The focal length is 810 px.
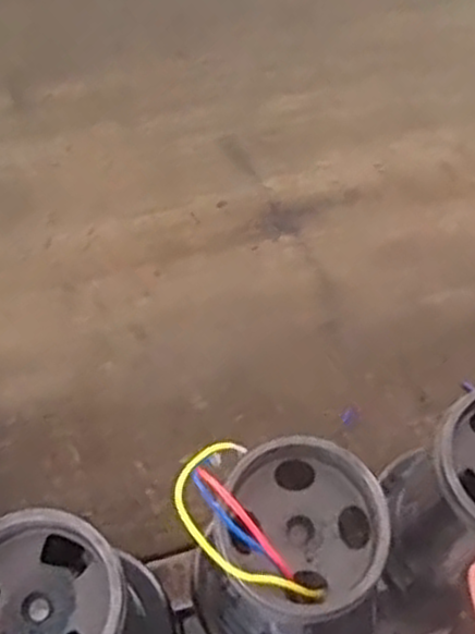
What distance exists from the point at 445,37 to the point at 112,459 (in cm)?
56.5

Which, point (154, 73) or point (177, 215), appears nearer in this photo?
point (177, 215)

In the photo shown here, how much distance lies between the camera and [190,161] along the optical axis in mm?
770

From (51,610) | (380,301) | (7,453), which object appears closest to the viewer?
(51,610)

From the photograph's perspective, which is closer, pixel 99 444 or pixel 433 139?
pixel 99 444

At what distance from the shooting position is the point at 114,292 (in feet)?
2.31

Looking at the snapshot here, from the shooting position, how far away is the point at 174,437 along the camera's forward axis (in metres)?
0.65

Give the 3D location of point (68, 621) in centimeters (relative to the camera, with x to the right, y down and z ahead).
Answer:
(-8.6, 15.4, 43.1)

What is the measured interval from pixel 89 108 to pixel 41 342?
256mm

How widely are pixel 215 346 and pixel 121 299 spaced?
0.302ft

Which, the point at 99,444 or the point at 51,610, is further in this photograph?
the point at 99,444

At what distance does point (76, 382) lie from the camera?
664 mm

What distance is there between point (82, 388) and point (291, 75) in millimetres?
390

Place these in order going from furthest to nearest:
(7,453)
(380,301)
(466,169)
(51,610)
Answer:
(466,169) > (380,301) > (7,453) > (51,610)

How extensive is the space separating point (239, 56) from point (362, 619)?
548 mm

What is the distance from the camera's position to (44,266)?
2.351 feet

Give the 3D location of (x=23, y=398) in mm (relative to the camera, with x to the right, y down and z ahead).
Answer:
(-171, 64, 659)

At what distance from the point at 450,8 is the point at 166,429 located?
56.6 centimetres

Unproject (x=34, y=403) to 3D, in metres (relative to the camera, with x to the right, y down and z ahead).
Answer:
(-0.162, 0.068, 0.656)

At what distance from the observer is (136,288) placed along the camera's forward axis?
70.8 centimetres

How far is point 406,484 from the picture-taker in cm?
60.7

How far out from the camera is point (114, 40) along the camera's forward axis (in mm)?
834

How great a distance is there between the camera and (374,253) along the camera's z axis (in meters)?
0.73
